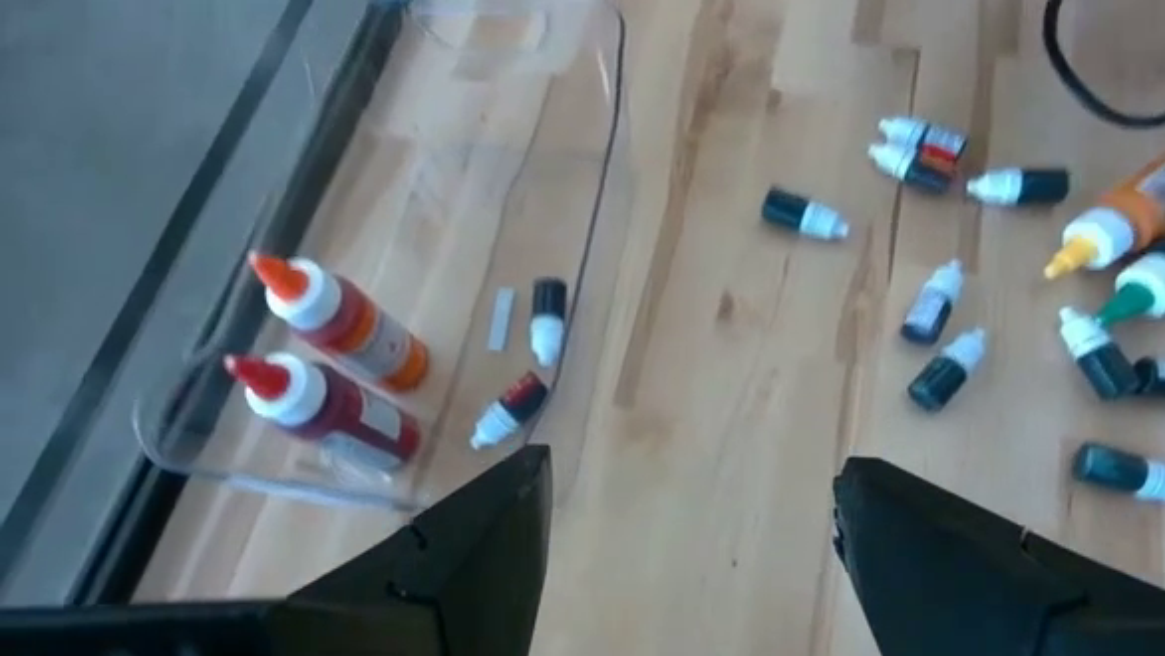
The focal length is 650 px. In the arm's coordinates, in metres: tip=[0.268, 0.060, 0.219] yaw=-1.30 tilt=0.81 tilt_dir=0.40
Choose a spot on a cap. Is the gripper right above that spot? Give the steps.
Cap: pixel (1128, 305)
Spot straight below the gripper: (726, 608)
Offset right in the image ≈ 0.217 m
Offset up in the image ≈ 0.144 m
Image right, in the arm's axes = (cos(yaw), sin(yaw)) = (cos(-1.30), sin(-1.30)) = (0.267, -0.964)
Image up, in the arm's axes = (-sin(yaw), cos(yaw)) = (0.964, 0.267)
Move = offset right × image right + offset up × image up = 0.217 × (0.267, -0.964) + 0.144 × (0.964, 0.267) = (0.197, -0.171) m
Target = tip + move = (0.268, 0.060) + (0.197, -0.171) = (0.465, -0.111) m
Distance to move = √(0.197² + (-0.171)²) = 0.261 m
Lined up (within 0.02 m)? 0.261 ≥ 0.02, so no
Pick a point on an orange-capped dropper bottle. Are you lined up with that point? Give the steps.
Orange-capped dropper bottle: pixel (329, 311)
Spot straight below the gripper: (726, 608)
Offset right in the image ≈ -0.171 m
Offset up in the image ≈ 0.118 m
Image right, in the arm's axes = (cos(yaw), sin(yaw)) = (cos(-1.30), sin(-1.30)) = (0.267, -0.964)
Image up, in the arm's axes = (-sin(yaw), cos(yaw)) = (0.964, 0.267)
Move = offset right × image right + offset up × image up = -0.171 × (0.267, -0.964) + 0.118 × (0.964, 0.267) = (0.068, 0.196) m
Target = tip + move = (0.268, 0.060) + (0.068, 0.196) = (0.336, 0.256) m
Distance to move = √(0.068² + 0.196²) = 0.207 m
Lined up (within 0.02 m)? 0.207 ≥ 0.02, so no
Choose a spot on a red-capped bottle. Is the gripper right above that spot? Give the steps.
Red-capped bottle: pixel (303, 396)
Spot straight below the gripper: (726, 608)
Offset right in the image ≈ -0.171 m
Offset up in the image ≈ 0.076 m
Image right, in the arm's axes = (cos(yaw), sin(yaw)) = (cos(-1.30), sin(-1.30)) = (0.267, -0.964)
Image up, in the arm's axes = (-sin(yaw), cos(yaw)) = (0.964, 0.267)
Move = offset right × image right + offset up × image up = -0.171 × (0.267, -0.964) + 0.076 × (0.964, 0.267) = (0.028, 0.185) m
Target = tip + move = (0.268, 0.060) + (0.028, 0.185) = (0.296, 0.245) m
Distance to move = √(0.028² + 0.185²) = 0.187 m
Lined up (within 0.02 m)? 0.187 ≥ 0.02, so no
